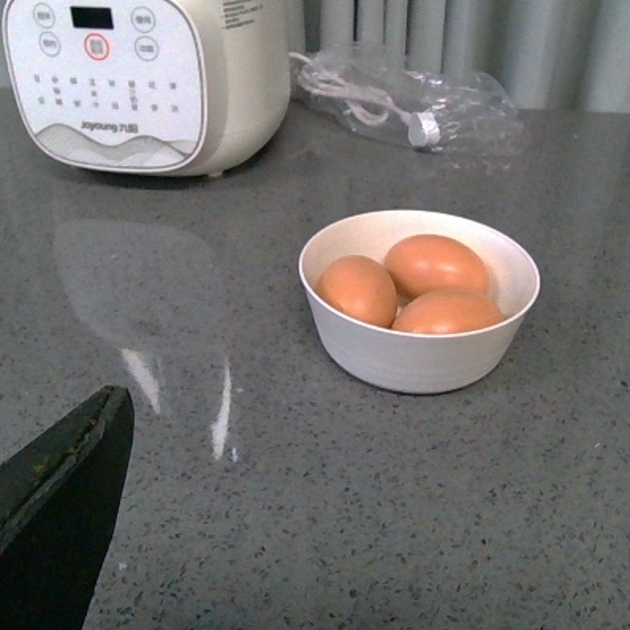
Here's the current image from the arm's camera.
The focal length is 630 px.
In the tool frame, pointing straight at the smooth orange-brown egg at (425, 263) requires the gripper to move down.
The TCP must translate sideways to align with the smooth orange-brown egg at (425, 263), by 0.04 m to the right.
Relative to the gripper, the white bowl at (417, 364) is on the right.
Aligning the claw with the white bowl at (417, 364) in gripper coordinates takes 0.03 m to the right and 0.11 m down.
